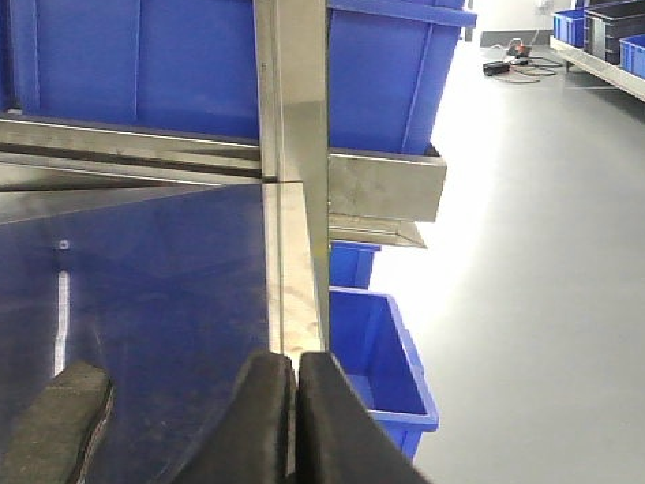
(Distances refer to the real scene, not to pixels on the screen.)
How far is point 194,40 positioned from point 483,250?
1.740 meters

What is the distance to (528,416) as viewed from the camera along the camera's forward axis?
157.1 centimetres

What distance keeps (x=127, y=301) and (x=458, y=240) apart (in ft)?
6.456

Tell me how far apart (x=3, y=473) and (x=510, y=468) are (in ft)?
4.307

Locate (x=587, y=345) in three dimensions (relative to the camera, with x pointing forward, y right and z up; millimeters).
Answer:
(1807, 688, -271)

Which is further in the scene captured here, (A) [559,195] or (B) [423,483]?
(A) [559,195]

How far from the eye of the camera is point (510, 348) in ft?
5.897

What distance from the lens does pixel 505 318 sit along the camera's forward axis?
1.916 m

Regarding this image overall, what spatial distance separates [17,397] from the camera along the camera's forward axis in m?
0.359

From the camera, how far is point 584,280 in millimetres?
2094

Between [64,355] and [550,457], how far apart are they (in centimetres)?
130.1

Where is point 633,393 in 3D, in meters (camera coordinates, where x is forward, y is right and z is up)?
(1.640, 0.730, -0.357)

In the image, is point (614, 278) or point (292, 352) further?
point (614, 278)

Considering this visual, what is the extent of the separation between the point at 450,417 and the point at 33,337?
1.294m

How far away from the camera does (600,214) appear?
8.165 feet

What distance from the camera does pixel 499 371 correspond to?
1.714m

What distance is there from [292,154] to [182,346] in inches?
11.08

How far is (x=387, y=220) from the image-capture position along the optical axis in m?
0.736

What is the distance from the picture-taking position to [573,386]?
65.39 inches

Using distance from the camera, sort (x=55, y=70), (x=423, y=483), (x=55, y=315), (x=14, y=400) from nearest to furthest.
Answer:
1. (x=423, y=483)
2. (x=14, y=400)
3. (x=55, y=315)
4. (x=55, y=70)

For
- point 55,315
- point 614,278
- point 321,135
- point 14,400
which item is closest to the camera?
point 14,400

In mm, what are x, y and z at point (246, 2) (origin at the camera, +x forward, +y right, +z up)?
(655, -75, 235)

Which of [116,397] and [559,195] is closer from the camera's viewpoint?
[116,397]
